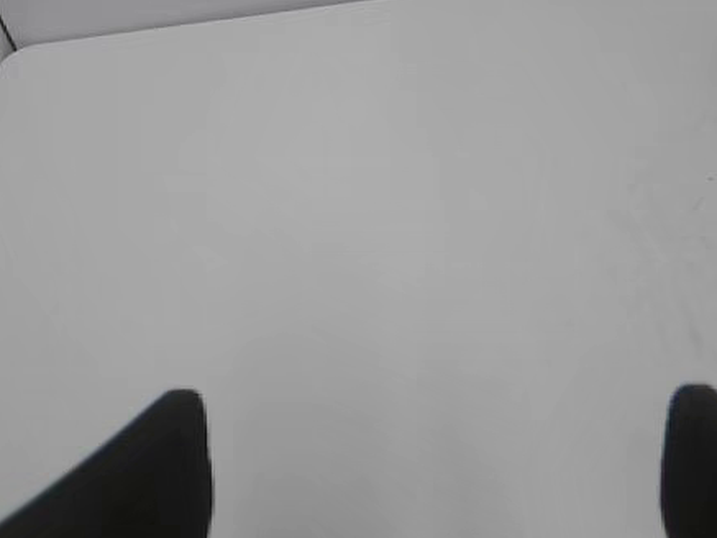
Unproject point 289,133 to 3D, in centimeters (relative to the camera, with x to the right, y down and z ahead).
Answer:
(-5.1, -10.1, 59.9)

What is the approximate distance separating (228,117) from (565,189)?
0.864 feet

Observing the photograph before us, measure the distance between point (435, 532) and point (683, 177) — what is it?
28.7 cm

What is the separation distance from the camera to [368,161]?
56.8 cm

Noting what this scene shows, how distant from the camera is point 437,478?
15.94 inches

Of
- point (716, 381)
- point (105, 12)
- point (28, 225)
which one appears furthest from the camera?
point (105, 12)

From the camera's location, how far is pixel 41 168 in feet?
1.993

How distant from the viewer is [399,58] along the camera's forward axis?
2.131 ft

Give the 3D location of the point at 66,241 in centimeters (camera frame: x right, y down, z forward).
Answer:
(-19.1, -1.9, 55.0)

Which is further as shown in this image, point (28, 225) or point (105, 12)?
point (105, 12)

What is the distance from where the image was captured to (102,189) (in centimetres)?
58.2

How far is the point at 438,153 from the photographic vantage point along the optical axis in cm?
56.5

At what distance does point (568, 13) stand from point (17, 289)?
1.557ft

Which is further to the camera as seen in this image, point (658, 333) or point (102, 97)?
point (102, 97)

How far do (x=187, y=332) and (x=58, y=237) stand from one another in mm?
135

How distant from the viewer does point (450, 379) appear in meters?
0.441

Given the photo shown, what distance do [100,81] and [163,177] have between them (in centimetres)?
14.9

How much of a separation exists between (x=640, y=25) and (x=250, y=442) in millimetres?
460

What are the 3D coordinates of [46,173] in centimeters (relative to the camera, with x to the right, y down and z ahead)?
(-22.5, -7.0, 60.2)

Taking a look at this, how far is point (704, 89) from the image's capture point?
579mm

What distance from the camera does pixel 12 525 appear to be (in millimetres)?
90

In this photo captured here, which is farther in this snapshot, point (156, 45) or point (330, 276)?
point (156, 45)

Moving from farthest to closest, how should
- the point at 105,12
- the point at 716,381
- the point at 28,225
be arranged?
the point at 105,12 → the point at 28,225 → the point at 716,381
